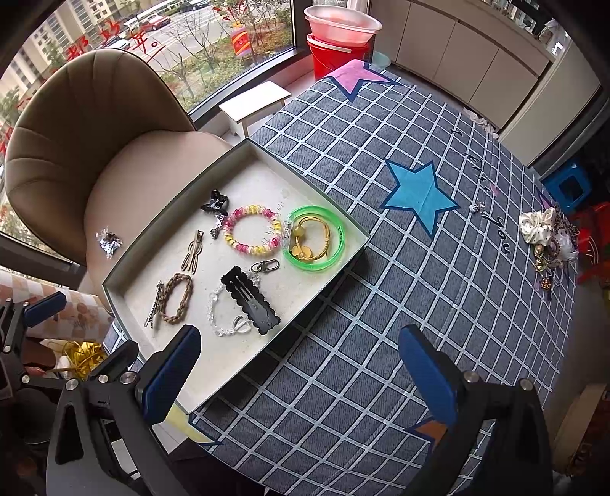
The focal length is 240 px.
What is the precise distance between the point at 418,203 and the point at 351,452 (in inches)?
13.64

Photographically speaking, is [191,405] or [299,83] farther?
[299,83]

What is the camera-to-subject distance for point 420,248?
0.914ft

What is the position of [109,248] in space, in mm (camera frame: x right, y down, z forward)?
(-436, -28, 409)

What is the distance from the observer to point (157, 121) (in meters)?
0.48

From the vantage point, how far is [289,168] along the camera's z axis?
273 mm

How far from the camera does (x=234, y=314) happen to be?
0.856 feet

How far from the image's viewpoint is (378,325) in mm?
257

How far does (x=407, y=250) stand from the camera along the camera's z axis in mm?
278

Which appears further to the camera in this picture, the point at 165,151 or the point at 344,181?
the point at 165,151

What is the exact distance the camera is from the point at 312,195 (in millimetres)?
279

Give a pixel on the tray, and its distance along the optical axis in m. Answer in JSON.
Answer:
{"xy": [114, 284], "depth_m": 0.261}

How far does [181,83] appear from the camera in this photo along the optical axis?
0.75 m

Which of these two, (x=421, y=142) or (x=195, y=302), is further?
(x=421, y=142)

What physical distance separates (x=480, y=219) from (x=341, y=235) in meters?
0.25

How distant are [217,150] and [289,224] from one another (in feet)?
1.12

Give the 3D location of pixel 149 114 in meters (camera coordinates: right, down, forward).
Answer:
(-0.406, -0.398, 0.449)

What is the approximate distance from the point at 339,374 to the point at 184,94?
1.23m
